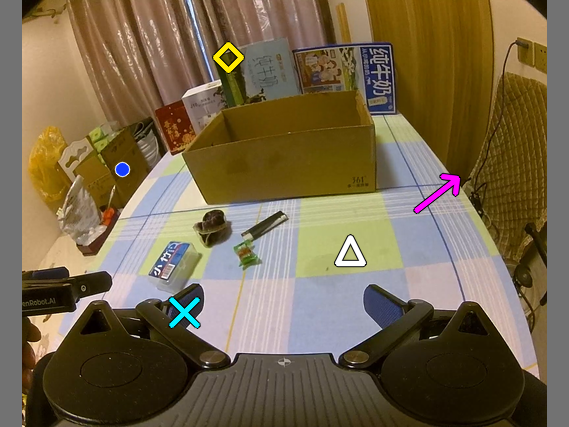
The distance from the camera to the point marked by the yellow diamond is 53cm.
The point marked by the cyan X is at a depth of 10cm.
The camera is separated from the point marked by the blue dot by 115cm.
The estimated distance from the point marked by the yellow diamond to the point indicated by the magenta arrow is 100cm.
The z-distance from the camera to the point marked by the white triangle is 34cm.
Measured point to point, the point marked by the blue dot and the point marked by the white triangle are 134cm apart.
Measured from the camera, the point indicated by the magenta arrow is 87cm away.
